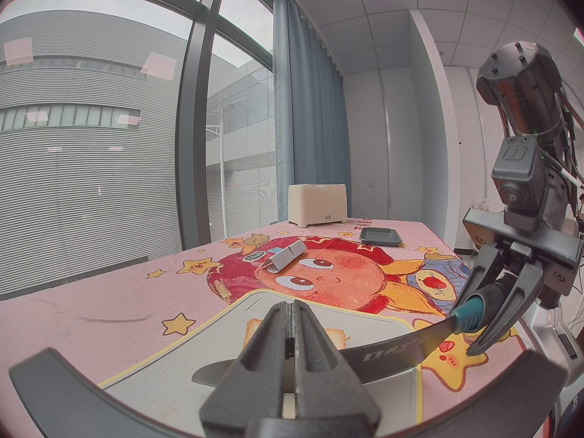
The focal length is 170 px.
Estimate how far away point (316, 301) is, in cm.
20.1
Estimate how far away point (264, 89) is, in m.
1.202
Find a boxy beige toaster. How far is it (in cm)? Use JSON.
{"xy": [312, 203], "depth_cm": 64.7}
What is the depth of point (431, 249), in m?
0.333
